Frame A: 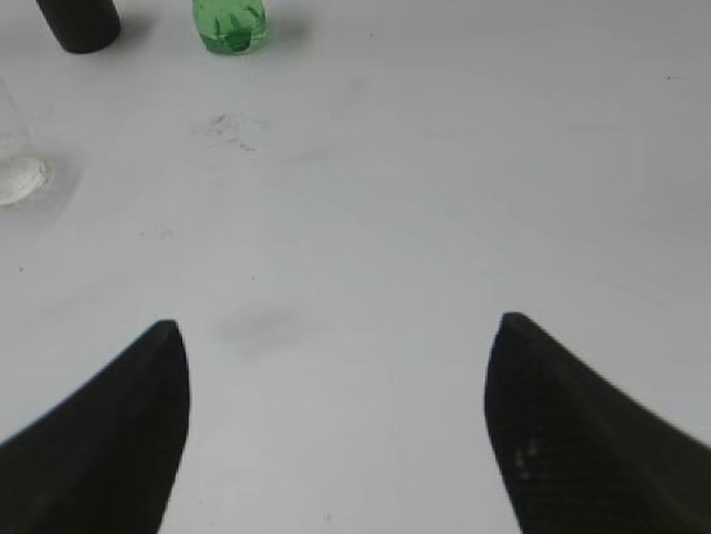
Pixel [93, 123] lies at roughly 49.8 centimeters from the camera.
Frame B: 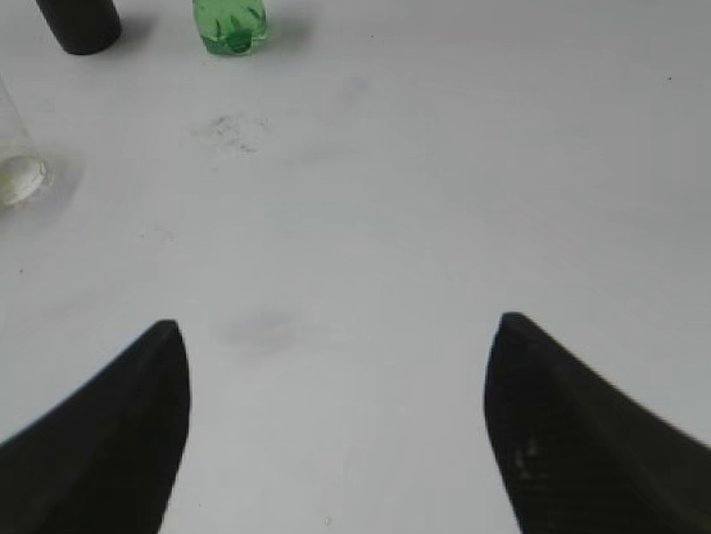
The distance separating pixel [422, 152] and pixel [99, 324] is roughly 24.8 centimeters.
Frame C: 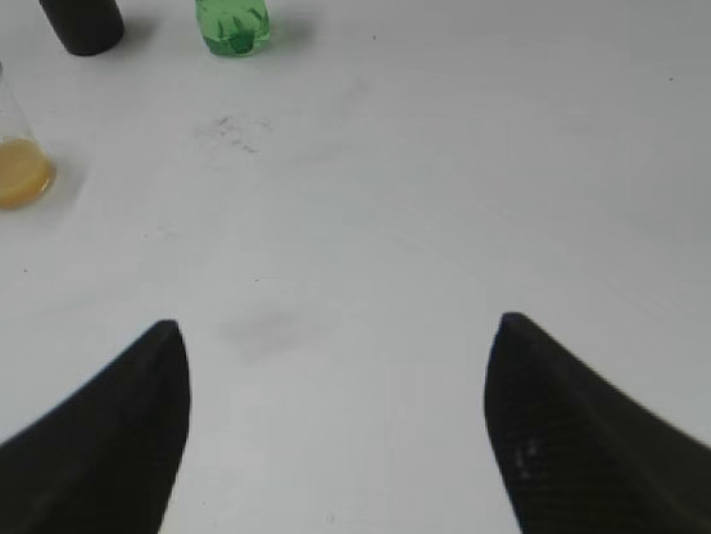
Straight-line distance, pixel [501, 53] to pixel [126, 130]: 31.1 centimeters.
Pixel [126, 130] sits 49.5 centimeters from the camera.
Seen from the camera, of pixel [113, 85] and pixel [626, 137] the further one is pixel [113, 85].
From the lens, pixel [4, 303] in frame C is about 40.5 centimeters away.
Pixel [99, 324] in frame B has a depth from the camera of 38.9 centimeters.
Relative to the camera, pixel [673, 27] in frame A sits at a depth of 51.8 centimeters.
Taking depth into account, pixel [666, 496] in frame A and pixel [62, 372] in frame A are 36.8 centimeters apart.
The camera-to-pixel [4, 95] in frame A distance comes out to 41.4 centimeters.
